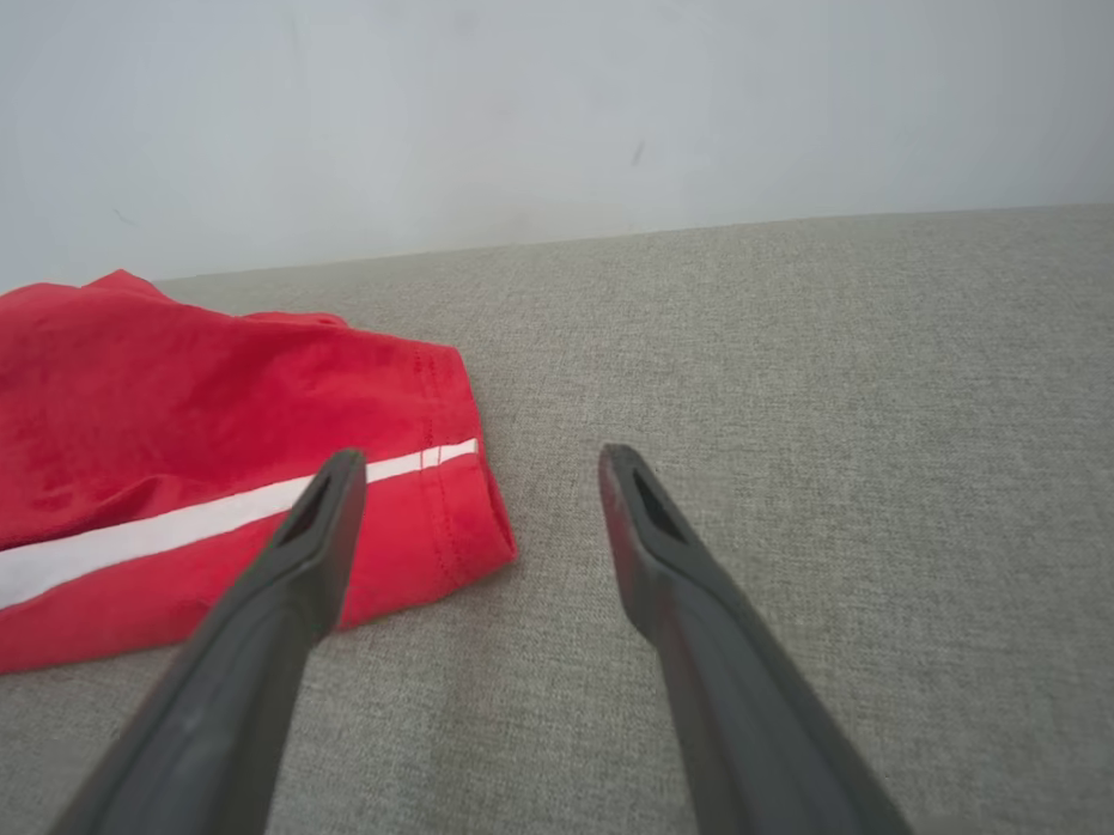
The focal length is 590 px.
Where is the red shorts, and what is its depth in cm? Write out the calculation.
Position in the image: (96, 416)
Endpoints: (86, 285), (135, 650)
Apparent size = sqrt((135 - 86)^2 + (650 - 285)^2) = 368 px
Real size ≈ 12.0 cm
Depth = focal length * real size / apparent size = 590 * 12.0 / 368 = 19.2 cm
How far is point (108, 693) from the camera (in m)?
0.164
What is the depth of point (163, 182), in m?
0.582
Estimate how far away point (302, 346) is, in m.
0.199
